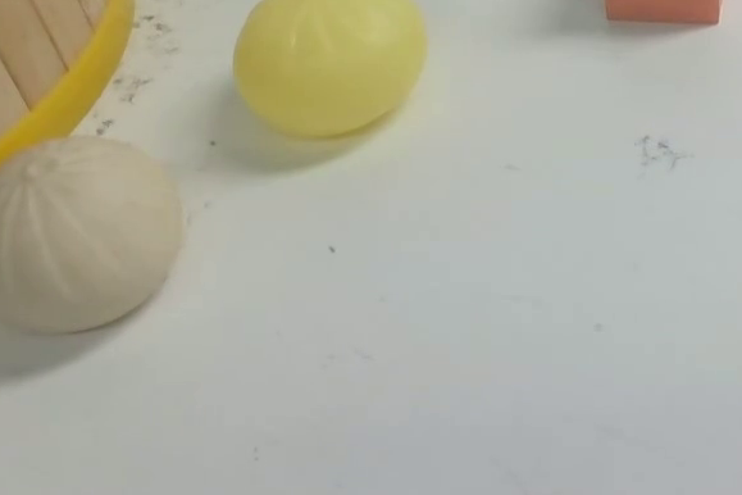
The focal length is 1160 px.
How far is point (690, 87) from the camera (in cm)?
31.9
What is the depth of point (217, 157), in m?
0.33
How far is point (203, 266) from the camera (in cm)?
30.0
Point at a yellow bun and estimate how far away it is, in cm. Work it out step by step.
Location: (333, 40)
Opposite edges: (238, 85), (421, 23)
Apparent size = sqrt((421 - 238)^2 + (85 - 23)^2) = 193 px
Actual size: about 5.2 cm
Depth = focal length * actual size / apparent size = 1160 * 5.2 / 193 = 31.3 cm
